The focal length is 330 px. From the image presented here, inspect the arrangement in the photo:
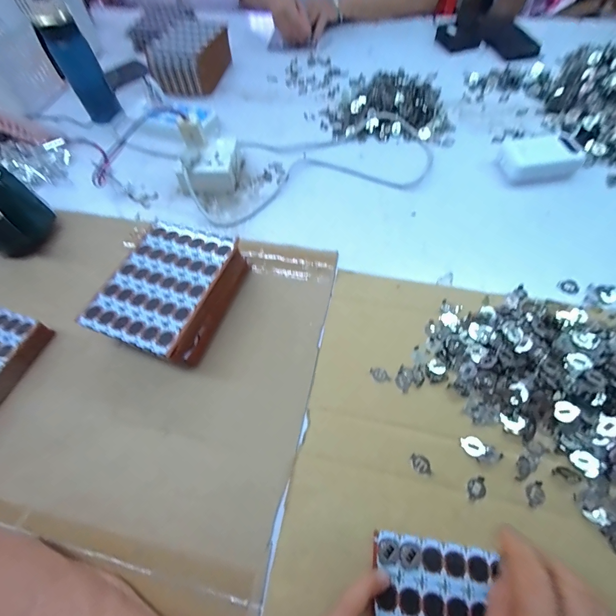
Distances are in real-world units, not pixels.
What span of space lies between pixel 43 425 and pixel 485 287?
1.725ft

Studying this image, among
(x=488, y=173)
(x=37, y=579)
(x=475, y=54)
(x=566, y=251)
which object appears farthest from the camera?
(x=475, y=54)

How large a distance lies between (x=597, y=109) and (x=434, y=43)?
38.8 centimetres

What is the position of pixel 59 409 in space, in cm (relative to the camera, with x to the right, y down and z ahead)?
(-26.7, 11.0, 35.3)

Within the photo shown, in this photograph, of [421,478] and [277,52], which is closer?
[421,478]

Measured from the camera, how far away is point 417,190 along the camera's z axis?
0.504 meters

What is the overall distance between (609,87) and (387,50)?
1.418 ft

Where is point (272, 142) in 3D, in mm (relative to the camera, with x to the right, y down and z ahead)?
(-65, -301, 597)

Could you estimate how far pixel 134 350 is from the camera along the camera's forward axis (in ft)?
1.287

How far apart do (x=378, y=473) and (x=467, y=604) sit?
0.361 feet

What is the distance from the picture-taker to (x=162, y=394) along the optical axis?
14.15 inches

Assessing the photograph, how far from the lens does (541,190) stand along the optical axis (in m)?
0.493

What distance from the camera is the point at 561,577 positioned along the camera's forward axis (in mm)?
210

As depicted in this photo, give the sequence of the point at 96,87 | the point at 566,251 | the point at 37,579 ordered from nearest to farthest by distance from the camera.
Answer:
1. the point at 37,579
2. the point at 566,251
3. the point at 96,87

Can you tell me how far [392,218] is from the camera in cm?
48.5

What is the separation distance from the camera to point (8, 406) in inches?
14.07

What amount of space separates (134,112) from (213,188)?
0.280 m

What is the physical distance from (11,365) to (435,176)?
610 mm

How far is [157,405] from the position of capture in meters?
0.352

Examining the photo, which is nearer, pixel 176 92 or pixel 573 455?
pixel 573 455

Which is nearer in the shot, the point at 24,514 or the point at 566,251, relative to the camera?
the point at 24,514

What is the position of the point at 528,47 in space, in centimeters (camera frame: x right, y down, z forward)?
(46.0, -54.5, 68.5)

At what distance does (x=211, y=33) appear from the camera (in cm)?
70.6
